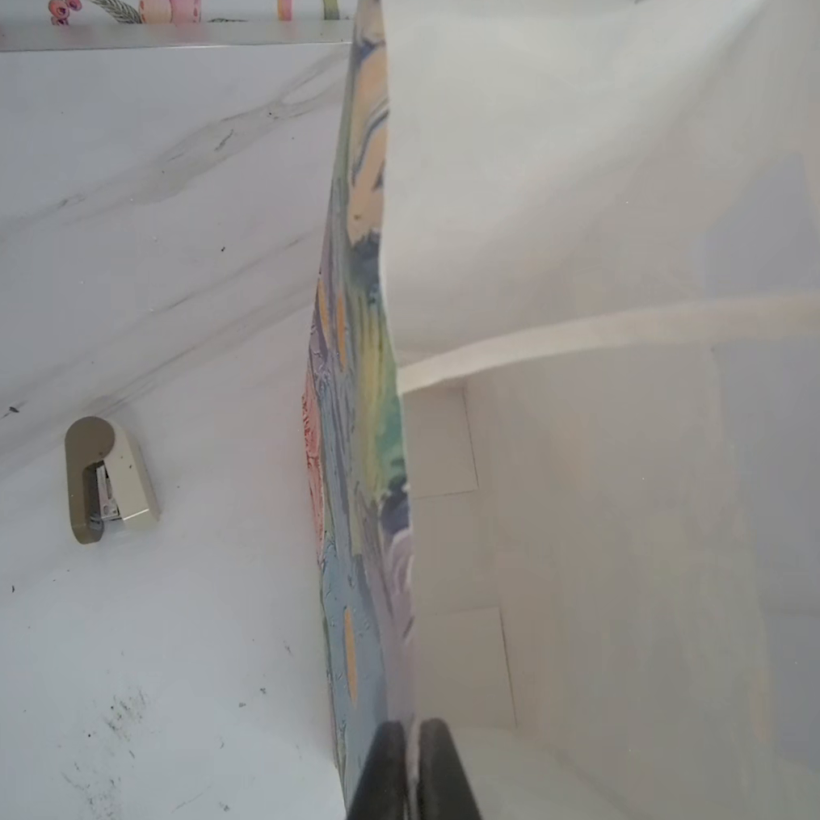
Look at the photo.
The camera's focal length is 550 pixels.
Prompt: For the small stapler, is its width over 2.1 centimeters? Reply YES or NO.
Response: YES

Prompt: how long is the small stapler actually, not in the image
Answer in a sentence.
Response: In the real world, the longest dimension of the small stapler is about 6.0 centimeters.

